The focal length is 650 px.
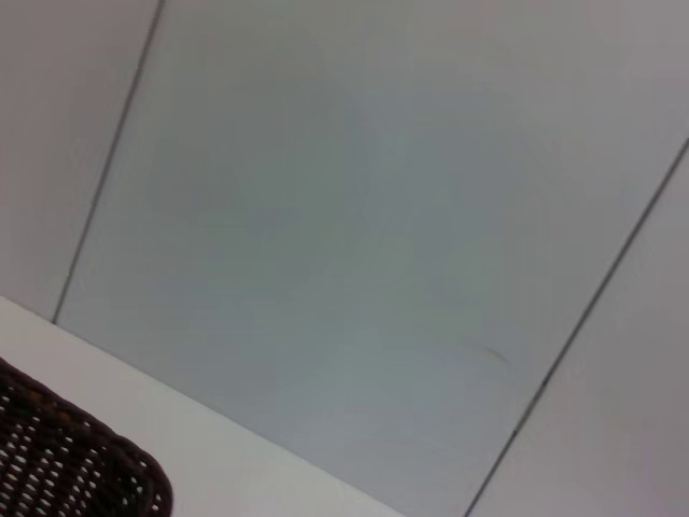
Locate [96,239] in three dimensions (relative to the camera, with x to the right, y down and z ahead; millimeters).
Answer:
(-224, -18, 576)

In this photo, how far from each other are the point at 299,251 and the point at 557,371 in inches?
8.86

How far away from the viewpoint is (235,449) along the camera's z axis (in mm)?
553

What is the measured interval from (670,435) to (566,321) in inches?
4.60

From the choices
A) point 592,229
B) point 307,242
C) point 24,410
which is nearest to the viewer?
point 24,410

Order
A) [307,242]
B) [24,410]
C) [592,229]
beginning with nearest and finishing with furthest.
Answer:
1. [24,410]
2. [592,229]
3. [307,242]

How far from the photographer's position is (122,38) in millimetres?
530

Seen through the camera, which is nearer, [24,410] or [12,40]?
[24,410]

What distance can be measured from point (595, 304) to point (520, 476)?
15.7 centimetres

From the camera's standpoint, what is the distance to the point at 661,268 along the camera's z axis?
1.570 ft

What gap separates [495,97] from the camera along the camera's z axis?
0.478 metres

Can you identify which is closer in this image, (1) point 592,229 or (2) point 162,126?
(1) point 592,229

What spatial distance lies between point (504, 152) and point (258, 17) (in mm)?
213

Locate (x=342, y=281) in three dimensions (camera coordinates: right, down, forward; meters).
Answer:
(-0.007, 0.018, 0.535)

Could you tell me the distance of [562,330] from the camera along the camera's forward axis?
50.4cm

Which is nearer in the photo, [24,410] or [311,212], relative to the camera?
[24,410]

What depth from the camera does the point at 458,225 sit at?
1.654ft

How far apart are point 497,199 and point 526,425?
184 millimetres

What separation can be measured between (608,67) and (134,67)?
0.364 m

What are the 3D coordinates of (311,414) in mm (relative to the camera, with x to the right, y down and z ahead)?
(-35, 134, 567)

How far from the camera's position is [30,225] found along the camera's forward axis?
1.925 ft

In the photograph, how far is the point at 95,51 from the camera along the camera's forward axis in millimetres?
538

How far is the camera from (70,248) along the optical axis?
1.913 ft
